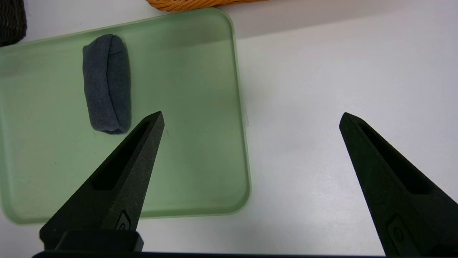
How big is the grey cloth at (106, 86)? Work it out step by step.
True size ≈ 12.5 cm
Edge pixels: (103, 35), (110, 133)
Size in the image = √((110 - 103)² + (133 - 35)²) = 98 px
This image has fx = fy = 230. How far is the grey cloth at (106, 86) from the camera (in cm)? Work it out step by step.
Depth = focal length · true size / size in the image = 230 · 12.5 / 98 = 29.3 cm
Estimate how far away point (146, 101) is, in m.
0.326
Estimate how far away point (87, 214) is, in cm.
6.2
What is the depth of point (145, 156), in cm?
9.3
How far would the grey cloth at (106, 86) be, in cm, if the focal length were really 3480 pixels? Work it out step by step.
Depth = focal length · true size / size in the image = 3480 · 12.5 / 98 = 443.9 cm
